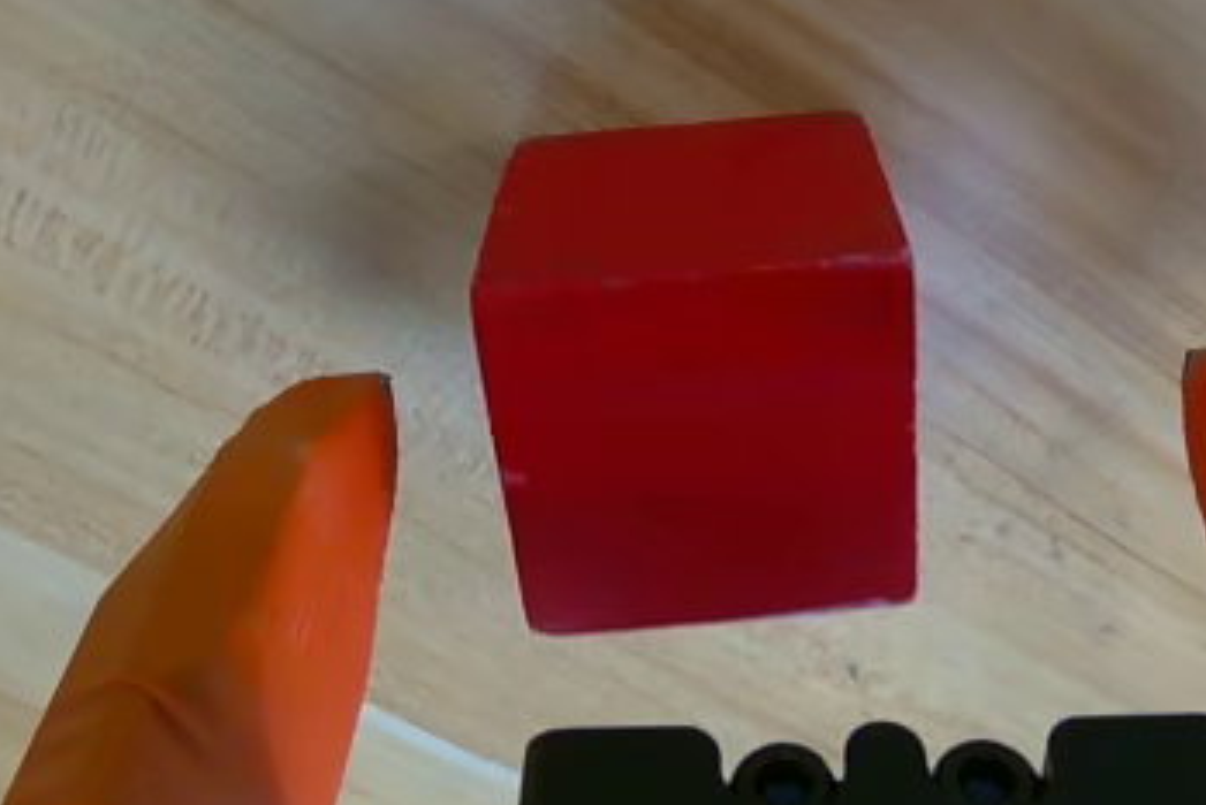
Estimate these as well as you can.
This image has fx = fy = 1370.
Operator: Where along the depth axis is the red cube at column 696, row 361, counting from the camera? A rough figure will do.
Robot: 12 cm
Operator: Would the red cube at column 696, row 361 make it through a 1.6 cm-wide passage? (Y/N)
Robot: N
